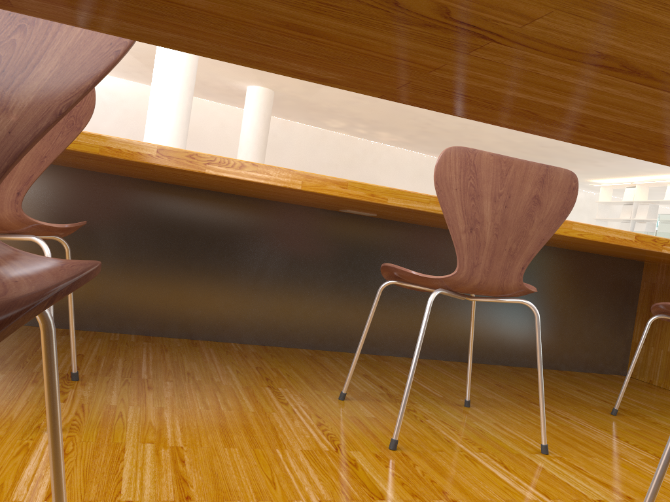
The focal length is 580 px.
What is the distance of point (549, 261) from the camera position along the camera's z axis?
2.62m

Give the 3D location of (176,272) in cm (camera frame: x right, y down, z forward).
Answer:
(-58, 8, 212)

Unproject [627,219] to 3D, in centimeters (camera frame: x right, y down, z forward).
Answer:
(536, -57, 1064)

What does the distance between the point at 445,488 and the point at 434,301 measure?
1.37 meters

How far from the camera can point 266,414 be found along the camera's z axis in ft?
4.62

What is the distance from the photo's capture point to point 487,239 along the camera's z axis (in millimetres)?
1354

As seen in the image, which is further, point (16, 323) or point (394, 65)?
point (394, 65)

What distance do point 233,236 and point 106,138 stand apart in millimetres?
866

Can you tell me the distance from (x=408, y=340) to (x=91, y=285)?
49.3 inches

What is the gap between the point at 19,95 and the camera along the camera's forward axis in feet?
1.63

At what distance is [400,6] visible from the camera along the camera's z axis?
28 centimetres

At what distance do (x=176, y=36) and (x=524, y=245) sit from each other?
1.17 meters

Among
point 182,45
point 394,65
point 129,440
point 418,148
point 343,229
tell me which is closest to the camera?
point 394,65

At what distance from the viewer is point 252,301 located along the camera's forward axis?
2210 mm

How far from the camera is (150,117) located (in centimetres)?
588

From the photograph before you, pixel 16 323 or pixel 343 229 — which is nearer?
pixel 16 323

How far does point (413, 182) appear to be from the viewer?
37.9ft

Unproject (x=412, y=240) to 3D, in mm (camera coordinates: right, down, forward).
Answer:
(321, -45, 2400)

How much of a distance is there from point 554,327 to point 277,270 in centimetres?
132

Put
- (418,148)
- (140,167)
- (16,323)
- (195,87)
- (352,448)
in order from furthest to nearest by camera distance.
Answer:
1. (418,148)
2. (195,87)
3. (140,167)
4. (352,448)
5. (16,323)

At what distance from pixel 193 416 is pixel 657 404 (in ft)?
5.96

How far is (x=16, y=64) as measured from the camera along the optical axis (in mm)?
500

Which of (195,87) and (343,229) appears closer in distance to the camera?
(343,229)
